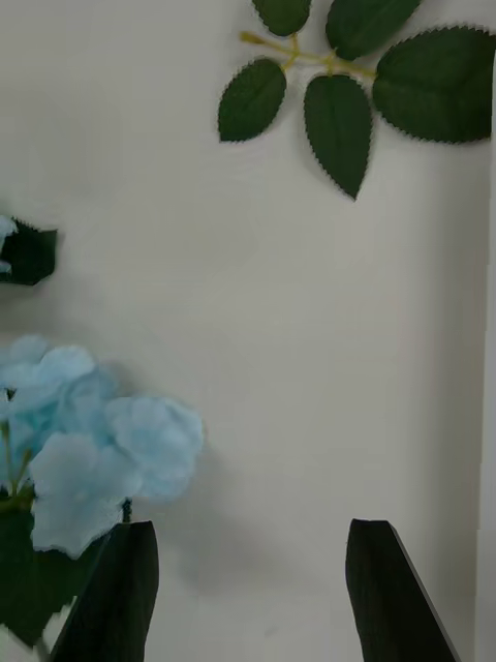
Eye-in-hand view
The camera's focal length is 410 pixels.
> Measure the leaf sprig at (340, 72) to pixel (148, 130), straight line.
11.0 centimetres
> Would pixel (148, 130) be more than 40 centimetres from the camera in this shot?
no
> Pixel (458, 378) or pixel (119, 179), farther from camera?
pixel (119, 179)
> Please report the distance between the lens and the leaf sprig at (340, 72).
19.7 centimetres
> camera to pixel (297, 313) distance pls
21.6 centimetres
> What's the z-distance of pixel (276, 461) from the camera?
22.7 centimetres
> If I'm looking through this camera, how far away is pixel (122, 161)?
24.1 centimetres
